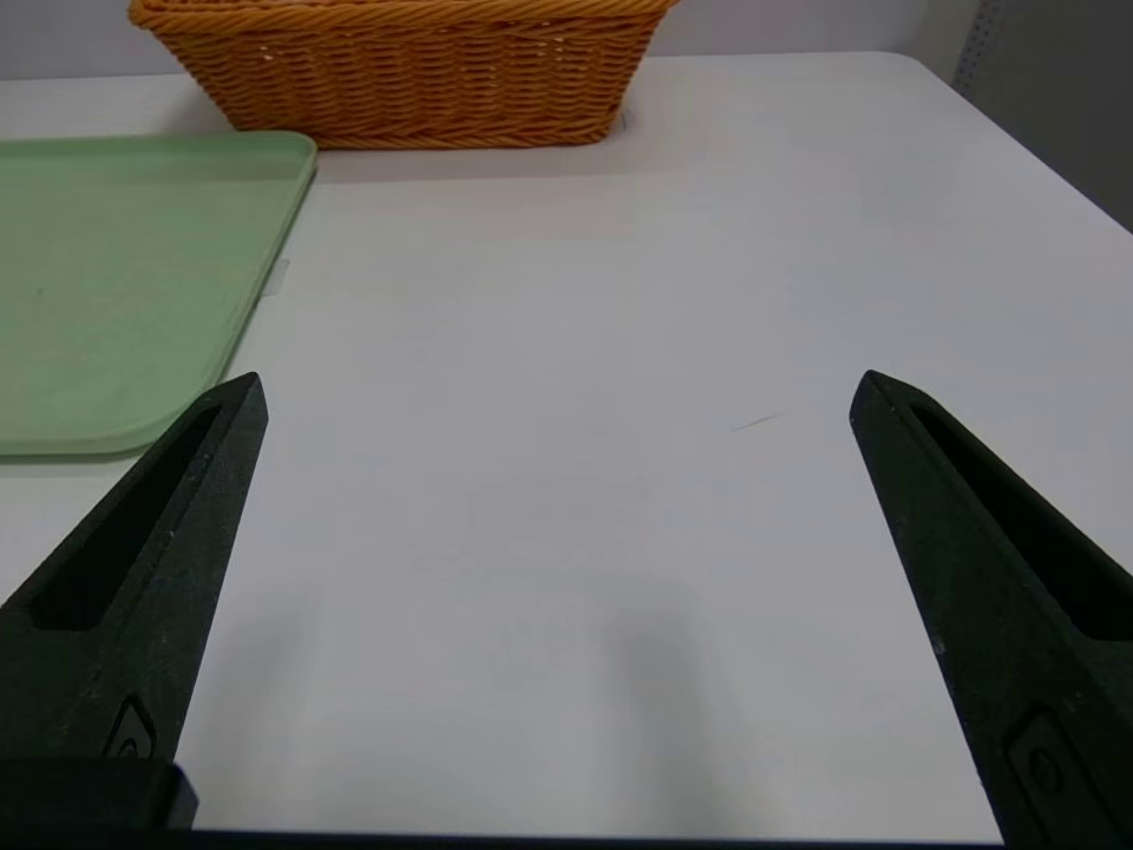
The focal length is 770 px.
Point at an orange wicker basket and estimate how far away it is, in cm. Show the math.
Pixel: (360, 72)
Endpoints: (190, 74), (632, 74)
Apparent size = 632 - 190 = 442 px
Physical size ≈ 24.4 cm
Depth = focal length × physical size / apparent size = 770 × 24.4 / 442 = 42.5 cm
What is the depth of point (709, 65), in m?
0.555
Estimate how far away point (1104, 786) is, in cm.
6.4
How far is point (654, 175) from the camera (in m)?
0.422
